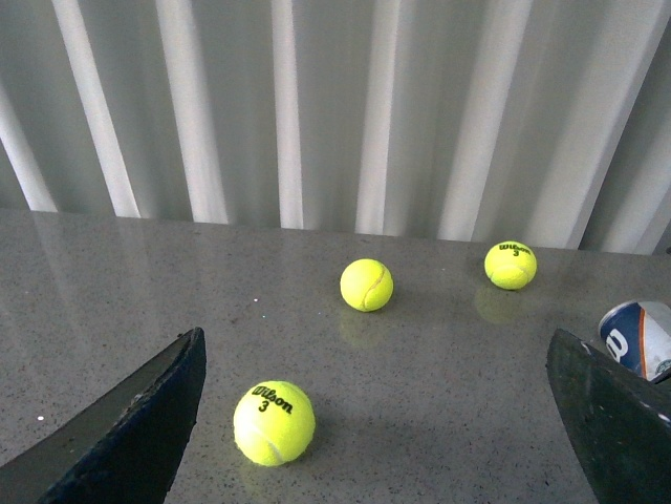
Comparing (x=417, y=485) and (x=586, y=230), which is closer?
(x=417, y=485)

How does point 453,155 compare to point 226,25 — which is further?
point 453,155

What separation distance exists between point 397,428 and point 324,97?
0.458m

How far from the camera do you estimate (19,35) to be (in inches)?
23.74

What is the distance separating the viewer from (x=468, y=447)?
0.378 meters

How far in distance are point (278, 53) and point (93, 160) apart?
0.377m

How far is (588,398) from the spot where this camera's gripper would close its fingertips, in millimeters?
47

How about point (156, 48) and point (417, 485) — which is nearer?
point (417, 485)

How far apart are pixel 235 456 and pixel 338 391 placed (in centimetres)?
11.8

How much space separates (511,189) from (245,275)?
1.443 ft

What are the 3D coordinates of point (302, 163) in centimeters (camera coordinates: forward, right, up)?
(64.9, -5.1, 14.7)

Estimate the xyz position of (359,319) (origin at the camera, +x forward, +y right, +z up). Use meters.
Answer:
(0.526, 0.030, -0.077)

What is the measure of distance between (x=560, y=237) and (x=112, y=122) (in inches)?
29.15

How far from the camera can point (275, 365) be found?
0.453 meters

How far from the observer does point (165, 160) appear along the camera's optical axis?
69.9 centimetres

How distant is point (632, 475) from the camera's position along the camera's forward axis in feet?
0.247

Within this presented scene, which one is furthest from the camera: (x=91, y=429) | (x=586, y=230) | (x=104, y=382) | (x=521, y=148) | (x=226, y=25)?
(x=586, y=230)

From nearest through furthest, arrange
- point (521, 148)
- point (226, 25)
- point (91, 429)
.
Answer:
point (91, 429), point (226, 25), point (521, 148)

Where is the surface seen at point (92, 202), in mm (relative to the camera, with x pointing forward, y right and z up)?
(762, -445, 103)

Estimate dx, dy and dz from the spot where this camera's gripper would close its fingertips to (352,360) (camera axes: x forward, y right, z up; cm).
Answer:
(36.3, 1.1, -9.2)

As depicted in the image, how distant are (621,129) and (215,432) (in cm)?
65.7

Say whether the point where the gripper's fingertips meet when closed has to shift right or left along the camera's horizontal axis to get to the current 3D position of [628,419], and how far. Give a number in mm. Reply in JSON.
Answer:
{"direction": "right", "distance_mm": 44}

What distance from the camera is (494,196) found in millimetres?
675

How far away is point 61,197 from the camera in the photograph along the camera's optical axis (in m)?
0.752

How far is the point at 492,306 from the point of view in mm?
566

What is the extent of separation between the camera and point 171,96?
0.626 metres

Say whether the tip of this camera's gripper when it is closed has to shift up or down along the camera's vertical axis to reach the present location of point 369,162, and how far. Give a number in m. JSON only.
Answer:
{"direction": "up", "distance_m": 0.171}
